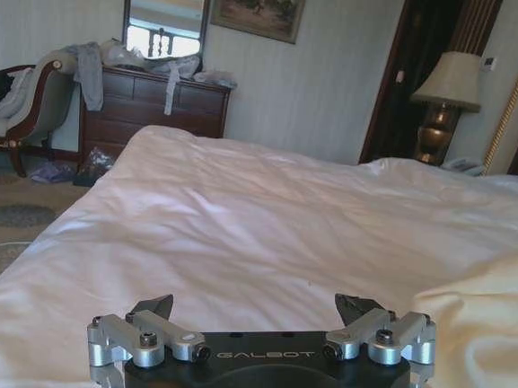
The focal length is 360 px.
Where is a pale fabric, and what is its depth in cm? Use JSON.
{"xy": [253, 233], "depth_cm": 54.2}
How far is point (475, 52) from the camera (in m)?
2.435
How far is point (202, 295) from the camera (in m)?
0.334
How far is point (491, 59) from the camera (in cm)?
231.8
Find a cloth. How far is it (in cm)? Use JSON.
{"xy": [89, 71], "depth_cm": 263.4}
